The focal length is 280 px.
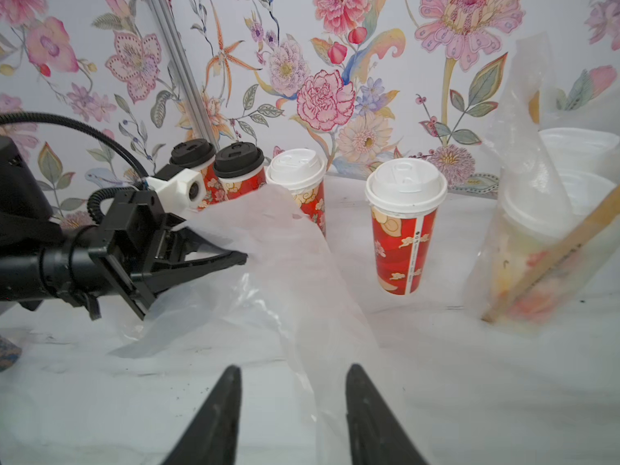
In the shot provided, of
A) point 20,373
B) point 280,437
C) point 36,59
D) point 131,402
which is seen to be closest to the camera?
point 280,437

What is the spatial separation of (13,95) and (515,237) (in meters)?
0.878

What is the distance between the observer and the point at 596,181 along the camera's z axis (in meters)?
0.270

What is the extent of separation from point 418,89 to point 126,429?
2.289 feet

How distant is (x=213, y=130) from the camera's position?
2.958ft

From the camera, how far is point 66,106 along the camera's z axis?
58.7 centimetres

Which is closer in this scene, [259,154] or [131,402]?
[131,402]

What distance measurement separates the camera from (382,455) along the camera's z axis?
6.4 cm

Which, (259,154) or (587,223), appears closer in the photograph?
(587,223)

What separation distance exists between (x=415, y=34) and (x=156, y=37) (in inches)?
26.48

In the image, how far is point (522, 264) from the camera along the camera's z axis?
291 mm

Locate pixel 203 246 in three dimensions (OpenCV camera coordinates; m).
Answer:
(-0.096, 0.012, 0.240)

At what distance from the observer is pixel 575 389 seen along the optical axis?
12.23 inches

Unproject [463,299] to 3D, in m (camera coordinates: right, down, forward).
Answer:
(0.214, 0.087, 0.403)

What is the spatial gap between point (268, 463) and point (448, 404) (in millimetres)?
204

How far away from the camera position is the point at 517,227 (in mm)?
279

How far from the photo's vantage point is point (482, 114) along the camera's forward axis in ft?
1.725
